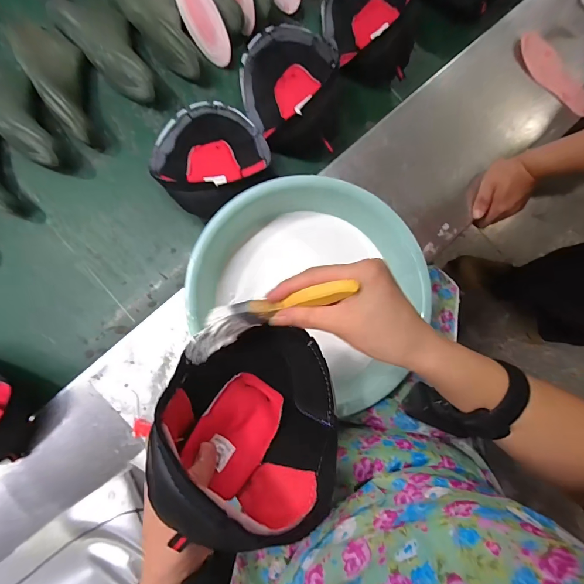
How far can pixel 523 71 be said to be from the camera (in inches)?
24.82

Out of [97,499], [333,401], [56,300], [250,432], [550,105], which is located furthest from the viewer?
[550,105]

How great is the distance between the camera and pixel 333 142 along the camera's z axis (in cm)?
58.6

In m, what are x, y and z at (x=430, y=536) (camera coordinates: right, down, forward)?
(0.090, 0.157, 0.217)

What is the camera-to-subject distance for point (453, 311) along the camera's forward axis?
0.514 meters

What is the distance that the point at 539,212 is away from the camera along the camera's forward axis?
1306 millimetres

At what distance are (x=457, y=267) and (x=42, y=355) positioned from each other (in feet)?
4.173

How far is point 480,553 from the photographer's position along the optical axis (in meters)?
0.194

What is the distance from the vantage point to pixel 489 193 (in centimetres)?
57.3

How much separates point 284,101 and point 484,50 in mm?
379

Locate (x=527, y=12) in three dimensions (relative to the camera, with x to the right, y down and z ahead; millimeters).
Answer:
(429, -506, 617)

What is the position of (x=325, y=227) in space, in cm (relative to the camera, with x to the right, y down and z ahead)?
(5.6, -10.1, 54.6)

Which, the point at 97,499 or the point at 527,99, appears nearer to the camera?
the point at 97,499

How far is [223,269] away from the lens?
0.491 m

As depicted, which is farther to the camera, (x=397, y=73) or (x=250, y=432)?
(x=397, y=73)

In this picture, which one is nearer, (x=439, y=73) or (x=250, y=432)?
(x=250, y=432)

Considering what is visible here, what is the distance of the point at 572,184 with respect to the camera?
134.6 cm

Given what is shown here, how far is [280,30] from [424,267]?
1.524 feet

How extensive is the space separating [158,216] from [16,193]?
22.4 centimetres

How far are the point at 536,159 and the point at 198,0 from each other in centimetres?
59.9

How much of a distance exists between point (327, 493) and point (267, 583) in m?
0.159

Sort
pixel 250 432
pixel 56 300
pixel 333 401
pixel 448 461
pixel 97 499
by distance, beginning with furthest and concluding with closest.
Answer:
pixel 56 300 > pixel 97 499 > pixel 448 461 > pixel 333 401 > pixel 250 432

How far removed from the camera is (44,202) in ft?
1.884
